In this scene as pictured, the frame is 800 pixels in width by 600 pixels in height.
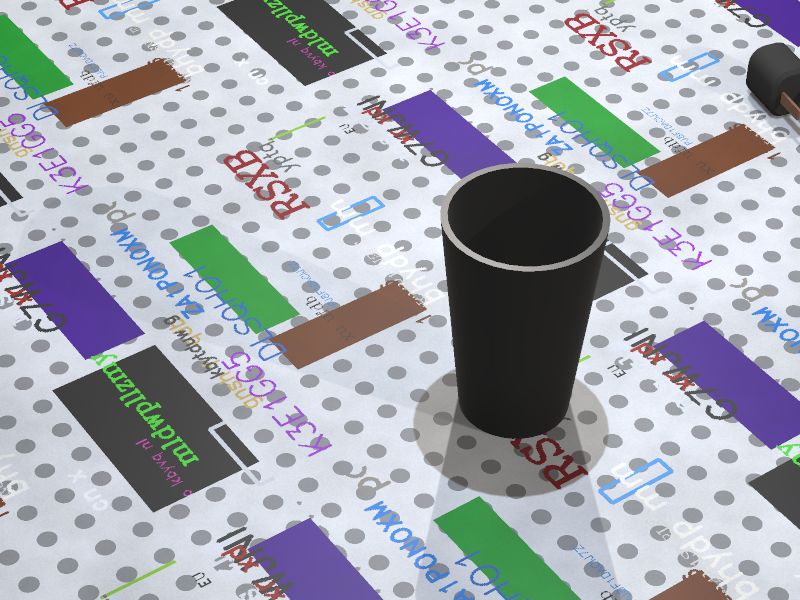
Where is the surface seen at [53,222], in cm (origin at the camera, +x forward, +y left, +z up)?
(102.7, 16.5, 3.7)

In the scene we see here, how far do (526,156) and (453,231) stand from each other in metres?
0.191

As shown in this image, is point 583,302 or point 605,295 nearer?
point 583,302

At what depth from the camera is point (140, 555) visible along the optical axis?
0.870 metres

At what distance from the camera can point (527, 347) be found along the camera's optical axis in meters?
0.878

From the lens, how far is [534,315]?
0.864 metres

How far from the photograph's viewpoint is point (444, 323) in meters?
0.976

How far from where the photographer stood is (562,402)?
91.8 cm

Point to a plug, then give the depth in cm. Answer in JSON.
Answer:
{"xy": [775, 79], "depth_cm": 107.8}

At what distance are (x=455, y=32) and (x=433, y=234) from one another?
0.553ft

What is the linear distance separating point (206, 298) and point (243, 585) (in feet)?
0.571

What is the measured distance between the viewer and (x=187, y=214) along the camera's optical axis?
3.387 ft

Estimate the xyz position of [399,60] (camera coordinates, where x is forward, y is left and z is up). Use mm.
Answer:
(1129, 0, 126)

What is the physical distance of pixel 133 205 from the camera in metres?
1.037

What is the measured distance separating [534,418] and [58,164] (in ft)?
0.963

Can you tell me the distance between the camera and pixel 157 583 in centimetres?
85.9

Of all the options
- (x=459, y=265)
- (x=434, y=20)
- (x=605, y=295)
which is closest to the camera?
(x=459, y=265)

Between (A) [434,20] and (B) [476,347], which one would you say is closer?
(B) [476,347]
